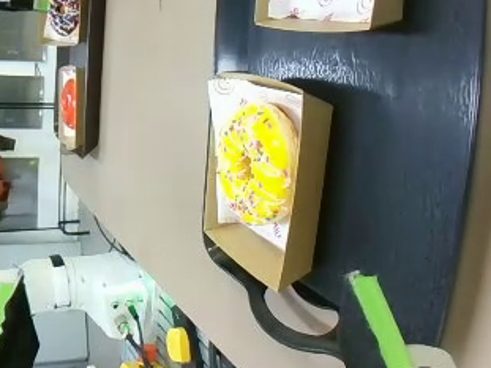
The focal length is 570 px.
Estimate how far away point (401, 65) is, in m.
0.330
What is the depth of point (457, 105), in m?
0.290
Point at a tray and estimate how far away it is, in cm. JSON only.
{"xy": [401, 84], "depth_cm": 33.1}
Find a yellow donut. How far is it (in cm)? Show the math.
Location: (258, 144)
Edges: (248, 222), (262, 103)
Apparent size = sqrt((262 - 248)^2 + (222 - 103)^2) = 120 px
Real size ≈ 9.6 cm
Distance = focal length * real size / apparent size = 570 * 9.6 / 120 = 45.6 cm
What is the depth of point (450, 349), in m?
0.286
